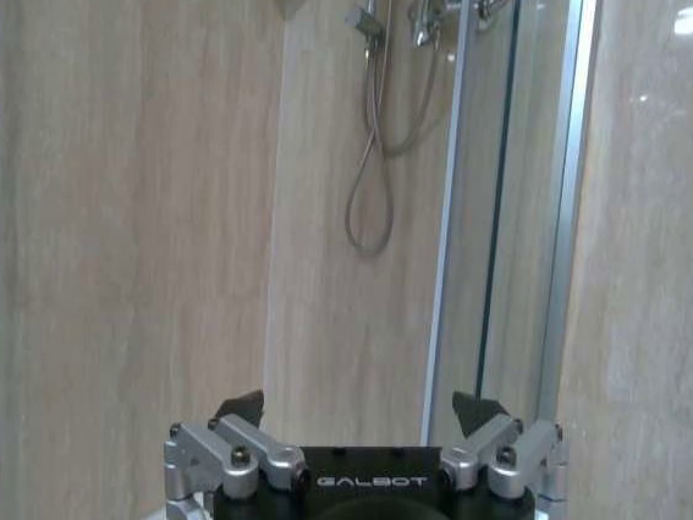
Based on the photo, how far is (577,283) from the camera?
76.5cm

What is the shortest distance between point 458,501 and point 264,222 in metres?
1.209

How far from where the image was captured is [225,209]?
1173 millimetres

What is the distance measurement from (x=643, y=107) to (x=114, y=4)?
108.9 centimetres

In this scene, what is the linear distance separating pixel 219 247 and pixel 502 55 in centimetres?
90.4

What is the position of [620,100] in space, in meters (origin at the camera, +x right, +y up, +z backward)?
(0.490, 0.213, -0.725)

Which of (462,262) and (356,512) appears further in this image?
(462,262)

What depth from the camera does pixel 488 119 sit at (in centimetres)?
48.1

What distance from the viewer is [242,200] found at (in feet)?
3.993

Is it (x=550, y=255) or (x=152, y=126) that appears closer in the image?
(x=550, y=255)

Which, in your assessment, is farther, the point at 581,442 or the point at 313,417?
the point at 313,417

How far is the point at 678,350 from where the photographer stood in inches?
26.67

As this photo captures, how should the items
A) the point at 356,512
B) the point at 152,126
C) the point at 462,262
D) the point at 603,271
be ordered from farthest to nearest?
the point at 152,126, the point at 603,271, the point at 462,262, the point at 356,512

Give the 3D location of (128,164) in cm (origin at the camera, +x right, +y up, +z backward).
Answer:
(-52.4, 17.2, -95.0)

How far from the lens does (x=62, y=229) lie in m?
0.854

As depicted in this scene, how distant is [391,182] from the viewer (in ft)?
3.393

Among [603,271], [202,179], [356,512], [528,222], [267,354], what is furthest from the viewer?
[267,354]

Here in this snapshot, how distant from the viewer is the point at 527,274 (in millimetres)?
816

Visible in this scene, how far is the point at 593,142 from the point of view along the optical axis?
0.749m

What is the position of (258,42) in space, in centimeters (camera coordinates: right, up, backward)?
(-26.7, 49.5, -121.2)

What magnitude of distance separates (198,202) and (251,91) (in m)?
0.308

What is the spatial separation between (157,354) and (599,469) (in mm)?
1025

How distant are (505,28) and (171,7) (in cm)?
86.4
